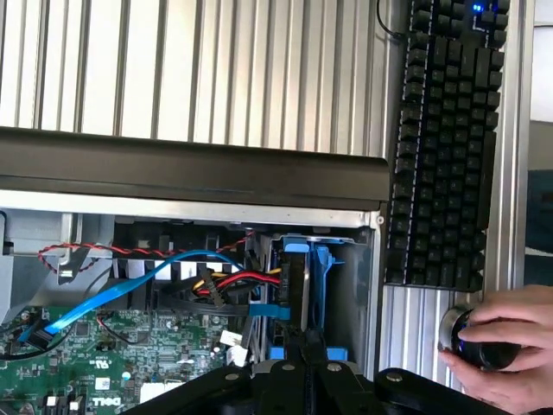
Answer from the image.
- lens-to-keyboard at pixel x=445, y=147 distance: 0.39 m.
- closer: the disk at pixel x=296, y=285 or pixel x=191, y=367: The disk at pixel x=296, y=285.
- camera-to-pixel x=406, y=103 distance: 0.39 m.
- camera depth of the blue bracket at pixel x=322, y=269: 0.26 m.
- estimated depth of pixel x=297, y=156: 0.22 m.
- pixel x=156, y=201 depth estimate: 0.20 m.
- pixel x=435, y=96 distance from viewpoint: 0.38 m.
